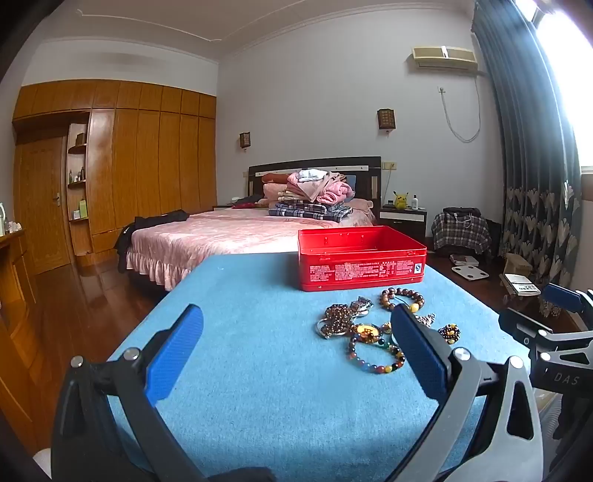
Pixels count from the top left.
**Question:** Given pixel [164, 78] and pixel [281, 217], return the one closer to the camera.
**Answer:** Closer: pixel [281, 217]

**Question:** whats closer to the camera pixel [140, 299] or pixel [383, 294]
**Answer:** Going with pixel [383, 294].

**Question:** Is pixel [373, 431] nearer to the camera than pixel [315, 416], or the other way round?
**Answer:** Pixel [373, 431], it seems.

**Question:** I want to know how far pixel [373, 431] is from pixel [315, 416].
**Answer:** It's about 0.05m.

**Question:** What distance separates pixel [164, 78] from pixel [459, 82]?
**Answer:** They're about 4.10m apart.

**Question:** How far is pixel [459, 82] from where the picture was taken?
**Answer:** I'd estimate 1.60m.

